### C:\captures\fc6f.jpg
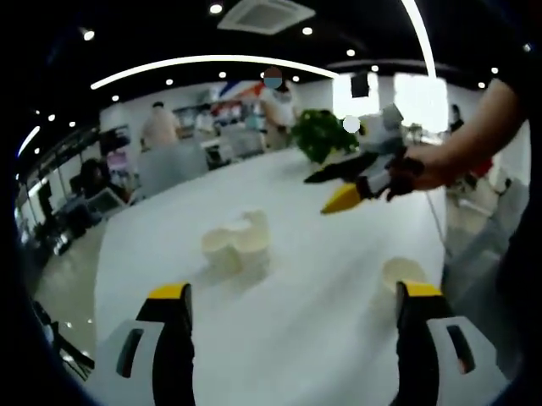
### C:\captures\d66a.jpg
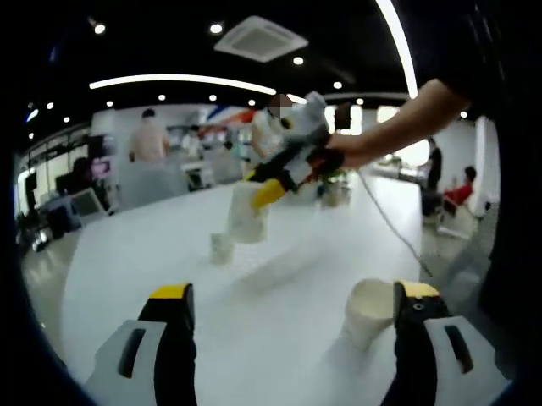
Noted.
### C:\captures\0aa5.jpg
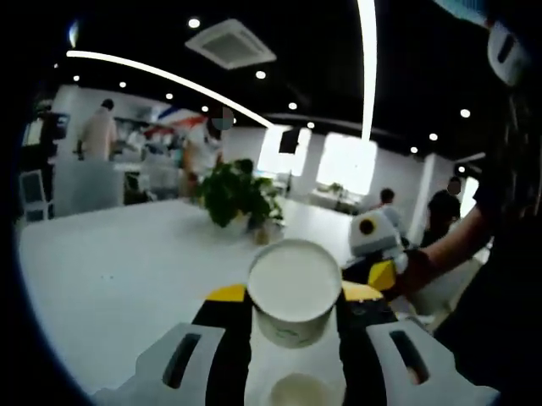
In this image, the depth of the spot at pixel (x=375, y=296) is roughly 80 mm.
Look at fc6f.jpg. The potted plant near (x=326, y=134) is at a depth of 686 mm.
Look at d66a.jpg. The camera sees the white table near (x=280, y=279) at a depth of 368 mm.
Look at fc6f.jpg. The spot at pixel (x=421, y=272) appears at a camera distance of 197 mm.
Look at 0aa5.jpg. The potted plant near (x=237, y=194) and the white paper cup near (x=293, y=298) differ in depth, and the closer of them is the white paper cup.
